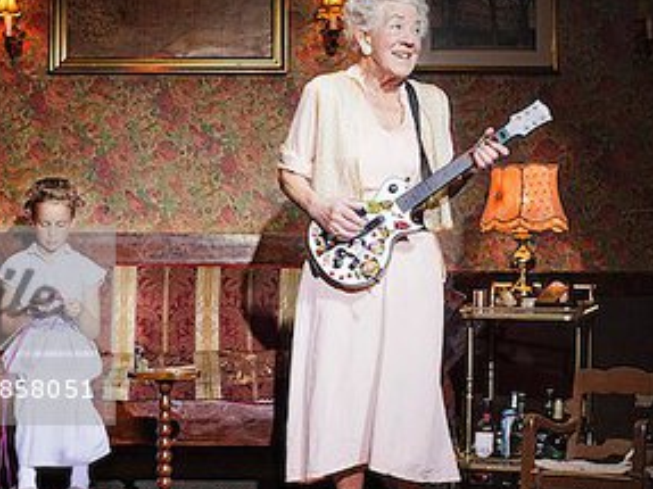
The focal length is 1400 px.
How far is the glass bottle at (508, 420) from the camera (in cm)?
582.8
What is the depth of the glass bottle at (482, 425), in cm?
577.7
